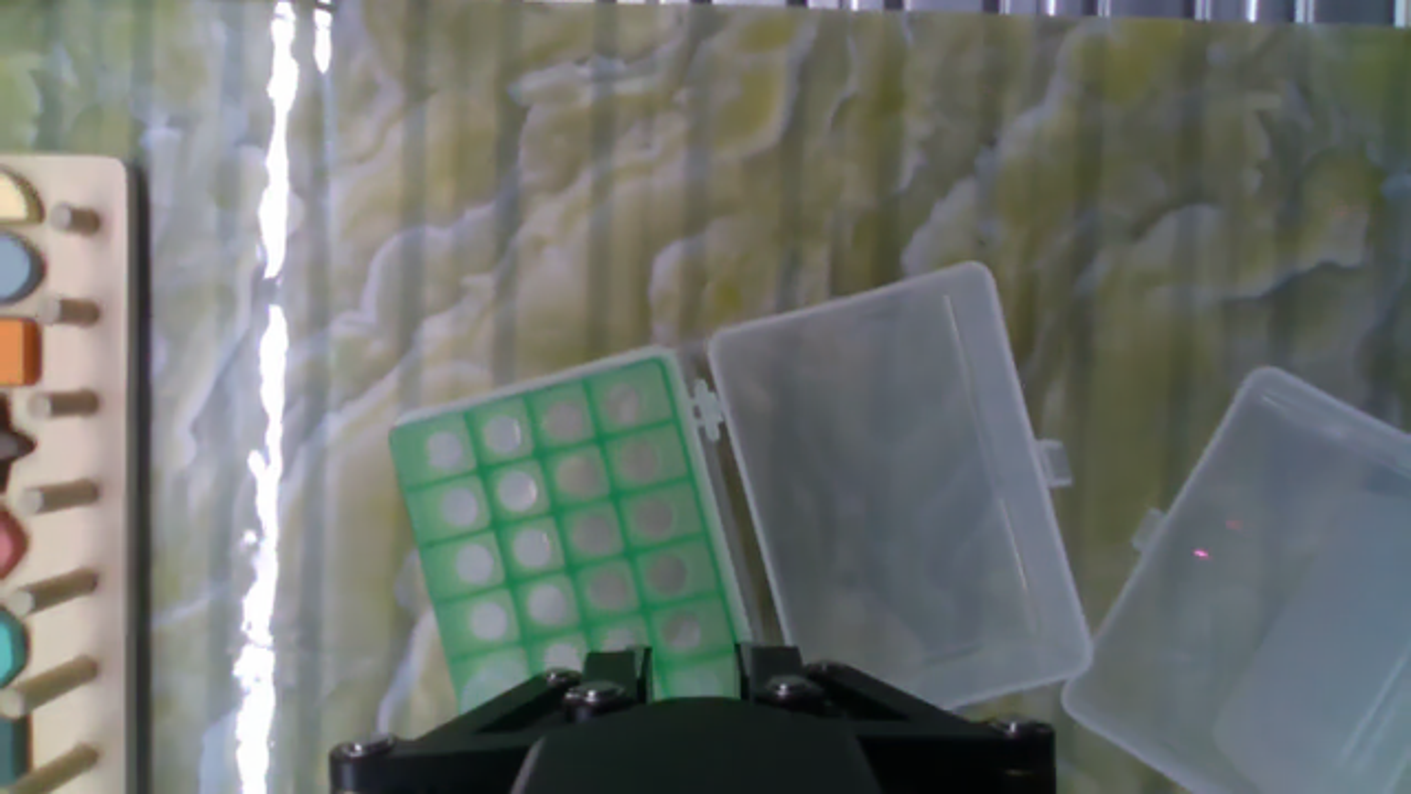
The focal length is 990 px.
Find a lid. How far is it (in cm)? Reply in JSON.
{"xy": [889, 455], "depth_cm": 41.5}
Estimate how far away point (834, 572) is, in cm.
41.7
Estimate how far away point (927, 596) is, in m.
0.415
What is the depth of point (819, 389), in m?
0.415
